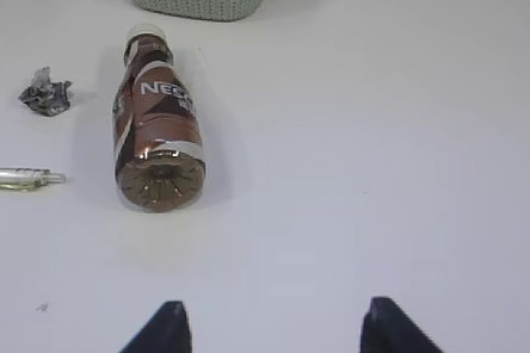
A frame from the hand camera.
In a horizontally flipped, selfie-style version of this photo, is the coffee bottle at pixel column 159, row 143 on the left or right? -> Right.
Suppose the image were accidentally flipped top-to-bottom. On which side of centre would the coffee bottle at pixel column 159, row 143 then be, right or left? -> Left.
